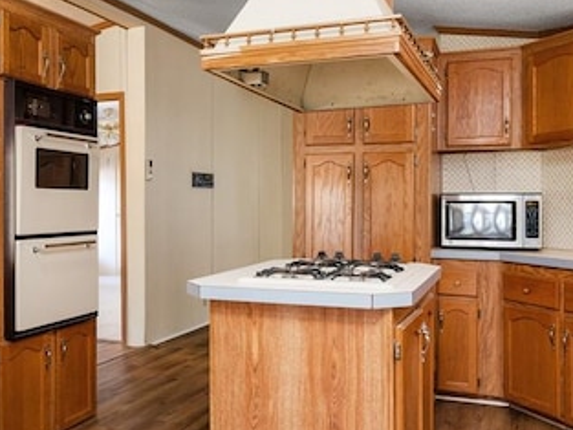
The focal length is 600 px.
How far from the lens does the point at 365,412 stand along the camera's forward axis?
1.87 meters

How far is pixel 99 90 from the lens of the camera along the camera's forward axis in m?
4.85

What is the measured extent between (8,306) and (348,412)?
168cm

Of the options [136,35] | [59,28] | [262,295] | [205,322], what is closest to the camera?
[262,295]

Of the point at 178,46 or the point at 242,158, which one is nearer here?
the point at 178,46

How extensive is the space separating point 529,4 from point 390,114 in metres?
1.06

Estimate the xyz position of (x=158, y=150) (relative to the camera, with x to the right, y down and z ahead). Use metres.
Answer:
(-1.05, -0.52, 4.87)

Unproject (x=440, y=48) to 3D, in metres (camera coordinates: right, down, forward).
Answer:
(1.06, -1.15, 4.16)

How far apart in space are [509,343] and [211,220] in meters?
3.05

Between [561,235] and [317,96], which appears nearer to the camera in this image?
[317,96]

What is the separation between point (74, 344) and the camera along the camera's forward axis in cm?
312

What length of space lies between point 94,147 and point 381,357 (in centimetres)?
208

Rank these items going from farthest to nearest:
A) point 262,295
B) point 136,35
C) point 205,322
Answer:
1. point 205,322
2. point 136,35
3. point 262,295

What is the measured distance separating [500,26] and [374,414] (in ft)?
10.3

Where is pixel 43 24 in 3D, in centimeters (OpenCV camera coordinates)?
(-118, -92, 288)

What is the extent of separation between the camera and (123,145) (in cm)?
479

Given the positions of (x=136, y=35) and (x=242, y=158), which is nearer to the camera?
(x=136, y=35)

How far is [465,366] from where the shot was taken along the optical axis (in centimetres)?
368

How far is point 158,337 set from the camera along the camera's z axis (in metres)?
4.94

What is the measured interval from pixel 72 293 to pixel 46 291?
0.62 ft

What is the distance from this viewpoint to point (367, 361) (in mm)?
1871

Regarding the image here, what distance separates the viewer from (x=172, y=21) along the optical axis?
4850 mm

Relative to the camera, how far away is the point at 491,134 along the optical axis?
3851 mm
